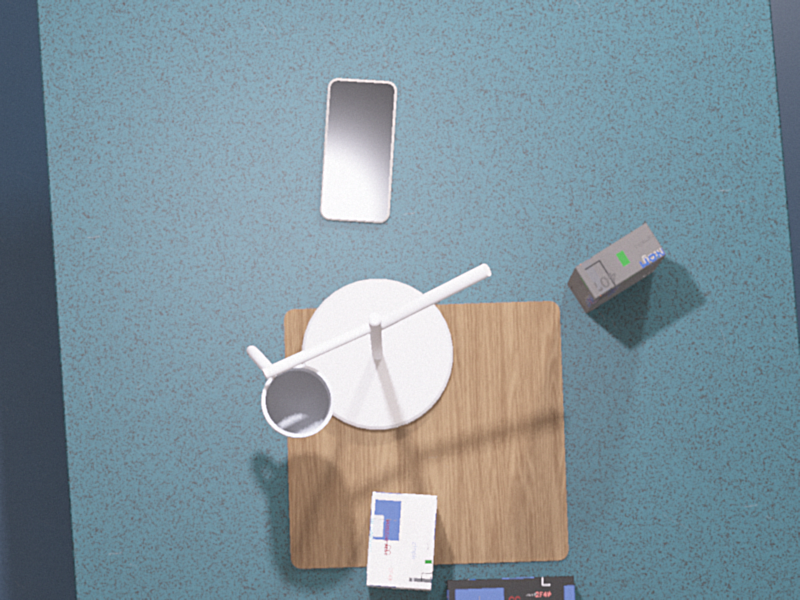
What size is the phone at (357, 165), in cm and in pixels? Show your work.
Actual size ≈ 15.2 cm
Endpoints: (354, 221), (362, 80)
Apparent size = √((362 − 354)² + (221 − 80)²) = 141 px
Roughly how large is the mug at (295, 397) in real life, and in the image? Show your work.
Actual size ≈ 6.6 cm
Endpoints: (284, 372), (312, 433)
Apparent size = √((312 − 284)² + (433 − 372)²) = 67 px
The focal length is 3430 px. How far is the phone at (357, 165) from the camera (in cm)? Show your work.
Distance from the camera = focal length × actual size / apparent size = 3430 × 15.2 / 141 = 369.8 cm
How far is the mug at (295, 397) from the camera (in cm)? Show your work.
Distance from the camera = focal length × actual size / apparent size = 3430 × 6.6 / 67 = 337.9 cm
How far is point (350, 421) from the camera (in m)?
3.62
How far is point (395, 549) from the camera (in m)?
3.48
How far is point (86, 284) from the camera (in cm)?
365.5
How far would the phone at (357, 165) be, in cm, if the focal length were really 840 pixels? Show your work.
Distance from the camera = focal length × actual size / apparent size = 840 × 15.2 / 141 = 90.6 cm
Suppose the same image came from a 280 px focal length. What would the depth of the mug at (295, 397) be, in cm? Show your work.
Distance from the camera = focal length × actual size / apparent size = 280 × 6.6 / 67 = 27.6 cm
